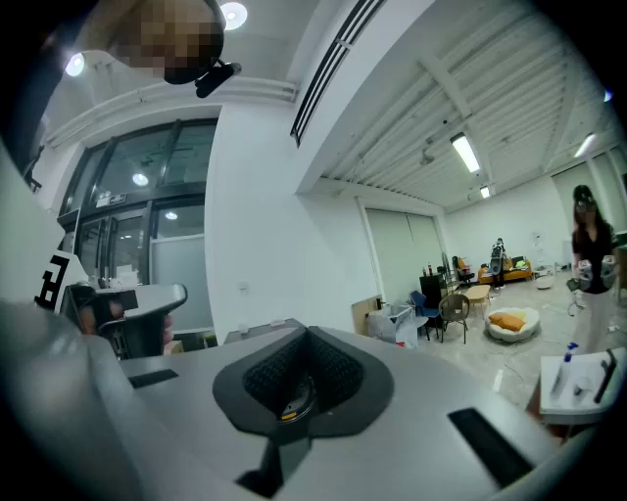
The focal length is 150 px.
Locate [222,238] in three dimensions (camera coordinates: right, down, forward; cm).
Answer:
(-94.0, -16.9, 147.3)

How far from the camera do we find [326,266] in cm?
188.5

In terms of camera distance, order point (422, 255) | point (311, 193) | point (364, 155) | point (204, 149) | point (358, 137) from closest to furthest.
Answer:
point (358, 137)
point (364, 155)
point (311, 193)
point (204, 149)
point (422, 255)

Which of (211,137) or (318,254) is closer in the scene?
(318,254)

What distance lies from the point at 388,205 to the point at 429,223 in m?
2.265

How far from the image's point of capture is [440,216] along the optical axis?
12.470ft

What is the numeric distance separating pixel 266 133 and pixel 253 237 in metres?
1.792

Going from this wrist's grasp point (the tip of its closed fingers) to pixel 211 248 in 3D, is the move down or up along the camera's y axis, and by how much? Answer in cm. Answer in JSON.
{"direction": "up", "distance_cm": 11.4}

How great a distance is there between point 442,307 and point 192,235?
3868 mm

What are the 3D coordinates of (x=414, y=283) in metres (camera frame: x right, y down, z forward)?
(2.293, 0.643, 2.790)

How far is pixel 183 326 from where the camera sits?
4.435 ft

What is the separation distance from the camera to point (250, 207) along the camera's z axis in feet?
5.416

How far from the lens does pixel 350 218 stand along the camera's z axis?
7.271ft

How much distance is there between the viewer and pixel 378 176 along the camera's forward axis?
2.137 metres

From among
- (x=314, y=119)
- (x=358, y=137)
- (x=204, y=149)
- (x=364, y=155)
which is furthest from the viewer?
(x=204, y=149)

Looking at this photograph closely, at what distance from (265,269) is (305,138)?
154.4 centimetres

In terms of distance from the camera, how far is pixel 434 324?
205.1 cm

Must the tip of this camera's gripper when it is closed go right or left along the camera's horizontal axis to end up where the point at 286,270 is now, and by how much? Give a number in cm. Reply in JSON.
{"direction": "left", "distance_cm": 25.5}

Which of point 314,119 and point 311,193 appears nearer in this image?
point 314,119

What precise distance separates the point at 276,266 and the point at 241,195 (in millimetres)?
970

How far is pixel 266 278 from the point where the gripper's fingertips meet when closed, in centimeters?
155.6

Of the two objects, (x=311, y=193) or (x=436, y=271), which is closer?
(x=311, y=193)

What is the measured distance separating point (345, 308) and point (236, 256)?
4.873 feet

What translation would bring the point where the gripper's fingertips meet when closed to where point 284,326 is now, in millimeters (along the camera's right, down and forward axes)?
(-186, 515, 975)

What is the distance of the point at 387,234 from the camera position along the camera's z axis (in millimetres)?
2735

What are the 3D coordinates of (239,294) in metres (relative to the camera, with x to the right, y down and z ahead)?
(-0.730, 0.422, 1.438)

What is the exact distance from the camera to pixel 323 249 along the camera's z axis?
75.54 inches
